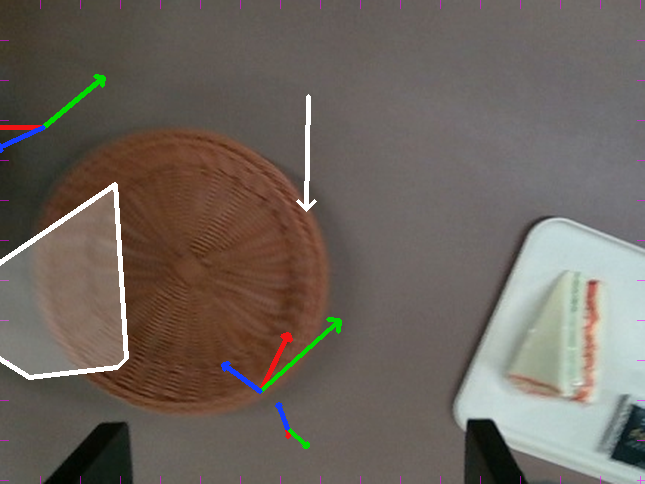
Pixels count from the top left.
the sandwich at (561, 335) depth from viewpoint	0.62 meters
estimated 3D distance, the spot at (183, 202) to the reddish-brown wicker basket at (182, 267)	0.07 meters
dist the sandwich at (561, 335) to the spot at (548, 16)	0.34 meters
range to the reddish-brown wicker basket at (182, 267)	0.63 meters
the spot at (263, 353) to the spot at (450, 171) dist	0.28 meters
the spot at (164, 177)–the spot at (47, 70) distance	0.16 meters
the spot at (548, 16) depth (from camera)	0.57 meters
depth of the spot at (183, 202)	0.62 meters
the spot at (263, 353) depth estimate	0.63 meters
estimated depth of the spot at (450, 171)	0.61 meters
